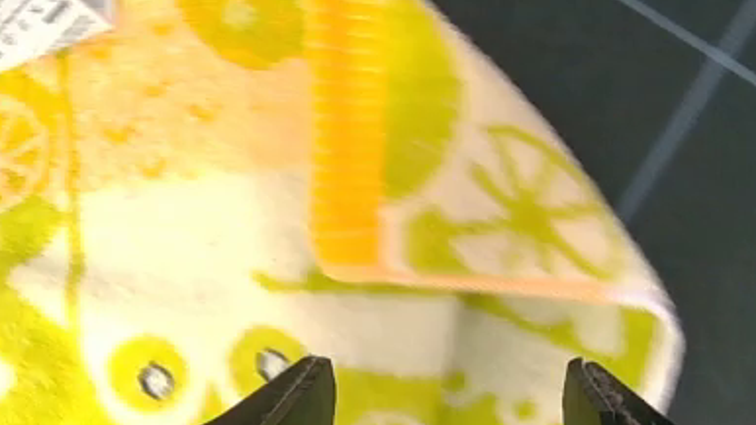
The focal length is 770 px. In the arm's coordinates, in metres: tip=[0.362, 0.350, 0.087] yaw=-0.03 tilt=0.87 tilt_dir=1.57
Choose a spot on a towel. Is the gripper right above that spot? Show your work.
Towel: at (271, 171)
Where the gripper would land: (457, 354)
Error right in the picture ≈ -0.053 m
Error up in the picture ≈ 0.050 m
Picture right, in the arm's axes = (cos(yaw), sin(yaw)) = (cos(-0.03), sin(-0.03)) = (1.000, -0.030)
Picture up, in the arm's axes = (-sin(yaw), cos(yaw)) = (0.030, 1.000)
Move = error right × picture right + error up × picture up = -0.053 × (1.000, -0.030) + 0.050 × (0.030, 1.000) = (-0.051, 0.052) m
Goal = tip + move = (0.362, 0.350) + (-0.051, 0.052) = (0.311, 0.402) m
Length of the move = √((-0.051)² + 0.052²) = 0.073 m
Lined up (within 0.02 m)? 0.073 ≥ 0.02, so no
